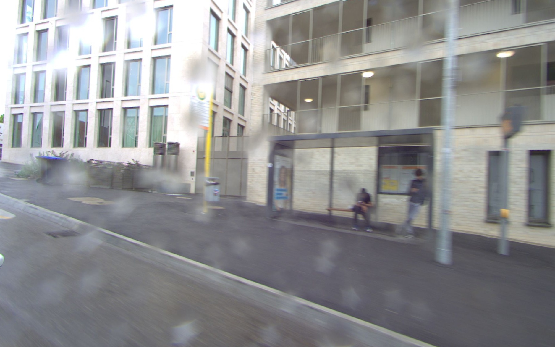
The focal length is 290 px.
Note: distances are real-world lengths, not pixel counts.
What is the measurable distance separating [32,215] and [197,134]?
15.0 m

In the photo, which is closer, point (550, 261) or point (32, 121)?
point (550, 261)

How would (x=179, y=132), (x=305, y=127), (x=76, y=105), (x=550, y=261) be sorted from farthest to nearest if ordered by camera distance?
(x=76, y=105), (x=179, y=132), (x=305, y=127), (x=550, y=261)

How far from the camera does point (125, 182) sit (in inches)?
583

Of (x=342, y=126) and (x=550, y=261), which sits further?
(x=342, y=126)

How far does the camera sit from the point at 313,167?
12.0 m

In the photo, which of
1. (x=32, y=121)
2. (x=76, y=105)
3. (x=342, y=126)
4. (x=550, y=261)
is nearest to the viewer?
(x=550, y=261)

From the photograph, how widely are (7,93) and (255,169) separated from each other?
30375 mm

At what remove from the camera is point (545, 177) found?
8.68 m

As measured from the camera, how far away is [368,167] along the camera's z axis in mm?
10943

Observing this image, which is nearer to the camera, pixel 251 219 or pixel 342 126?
pixel 251 219

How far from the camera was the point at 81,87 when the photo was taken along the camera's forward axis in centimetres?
2641

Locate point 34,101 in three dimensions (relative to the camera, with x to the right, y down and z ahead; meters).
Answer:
(-23.03, -6.56, 27.92)

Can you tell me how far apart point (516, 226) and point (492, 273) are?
4861mm

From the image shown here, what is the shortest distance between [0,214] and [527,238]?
45.9ft

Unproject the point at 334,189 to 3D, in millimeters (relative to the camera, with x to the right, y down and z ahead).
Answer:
(2280, 623, 11563)

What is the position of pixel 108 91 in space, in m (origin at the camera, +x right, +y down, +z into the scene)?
(-14.22, -6.62, 24.82)

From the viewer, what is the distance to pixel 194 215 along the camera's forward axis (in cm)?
831

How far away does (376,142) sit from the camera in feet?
26.8

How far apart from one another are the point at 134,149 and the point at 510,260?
23863 mm

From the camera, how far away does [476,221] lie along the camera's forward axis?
30.3 feet

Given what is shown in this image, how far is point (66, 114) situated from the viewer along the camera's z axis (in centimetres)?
2589

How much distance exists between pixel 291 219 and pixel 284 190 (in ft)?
3.06
